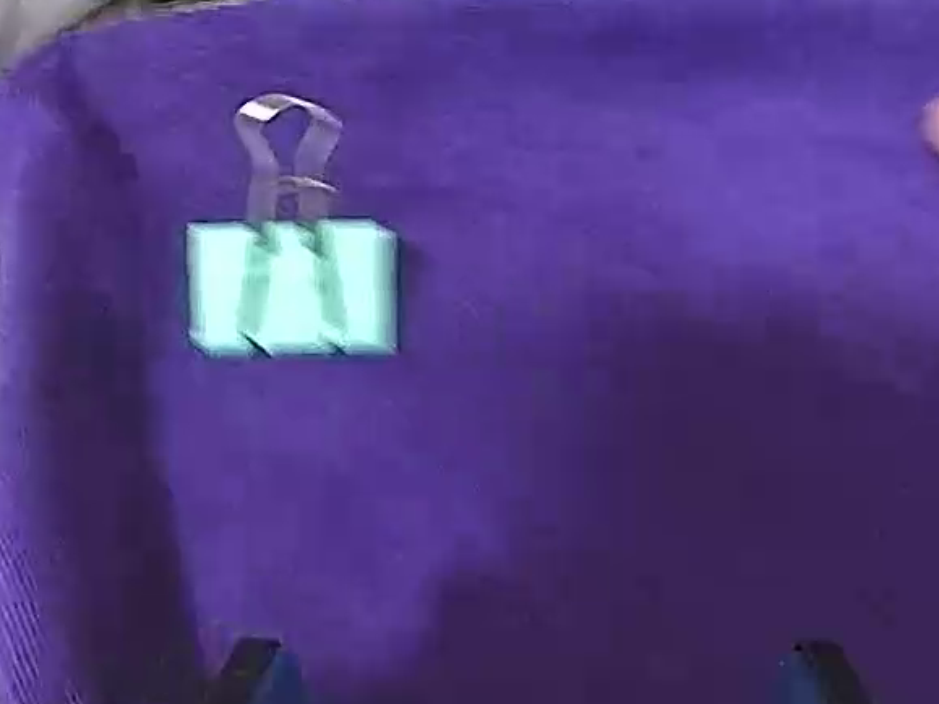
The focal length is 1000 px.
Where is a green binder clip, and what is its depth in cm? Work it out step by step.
Location: (292, 278)
Opposite edges: (188, 226), (380, 223)
Apparent size = sqrt((380 - 188)^2 + (226 - 223)^2) = 192 px
Real size ≈ 4.2 cm
Depth = focal length * real size / apparent size = 1000 * 4.2 / 192 = 21.9 cm
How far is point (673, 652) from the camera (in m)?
0.186
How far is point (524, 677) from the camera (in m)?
0.180
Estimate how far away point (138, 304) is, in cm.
20.8
